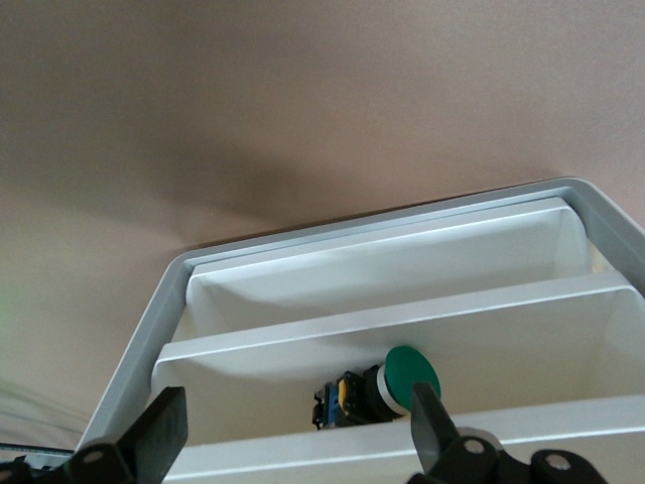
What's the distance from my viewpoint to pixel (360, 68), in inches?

Close to 8.1 inches.

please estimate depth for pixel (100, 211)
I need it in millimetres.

Maybe 272 millimetres.

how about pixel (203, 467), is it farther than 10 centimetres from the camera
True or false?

true

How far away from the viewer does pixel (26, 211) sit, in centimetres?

27.4 centimetres from the camera.

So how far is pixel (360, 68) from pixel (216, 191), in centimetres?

approx 12.0 centimetres

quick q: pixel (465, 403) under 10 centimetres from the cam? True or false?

false

